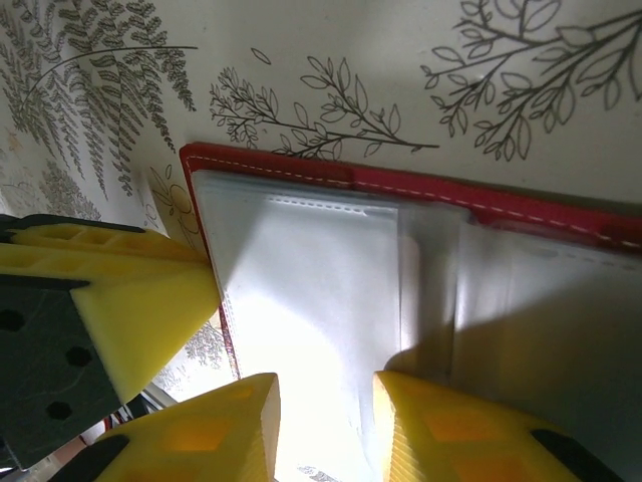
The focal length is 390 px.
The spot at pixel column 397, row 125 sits 70 mm from the camera.
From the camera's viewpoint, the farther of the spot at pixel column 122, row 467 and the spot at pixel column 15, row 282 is the spot at pixel column 15, row 282.
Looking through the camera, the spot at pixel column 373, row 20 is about 64 mm away.
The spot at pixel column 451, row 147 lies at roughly 66 mm from the camera.
